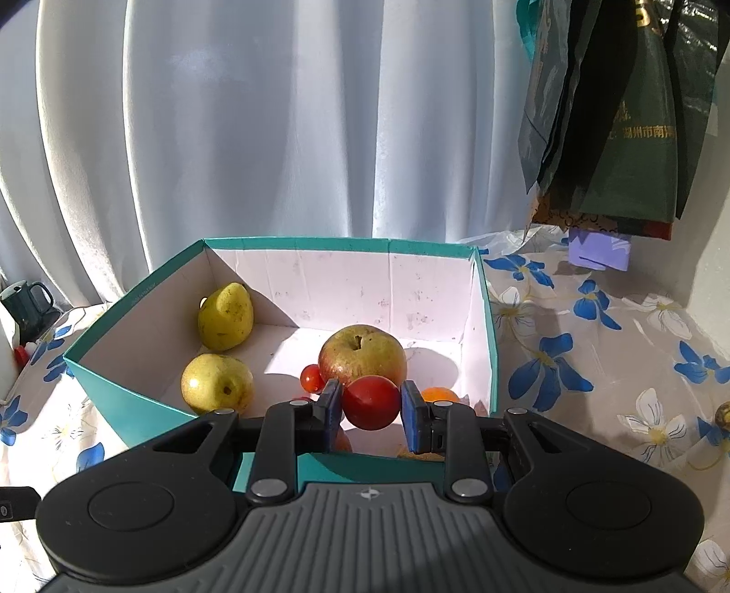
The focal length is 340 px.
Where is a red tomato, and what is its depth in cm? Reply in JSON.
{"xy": [371, 403], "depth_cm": 12.3}
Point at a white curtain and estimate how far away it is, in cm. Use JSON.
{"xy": [274, 137], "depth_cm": 40.0}
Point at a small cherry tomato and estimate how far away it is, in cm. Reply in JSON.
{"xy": [313, 377], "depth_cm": 28.4}
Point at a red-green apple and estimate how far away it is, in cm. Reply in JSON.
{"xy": [363, 354], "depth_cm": 25.2}
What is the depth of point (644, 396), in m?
0.25
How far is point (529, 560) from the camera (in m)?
0.04
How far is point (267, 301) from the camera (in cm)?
36.4
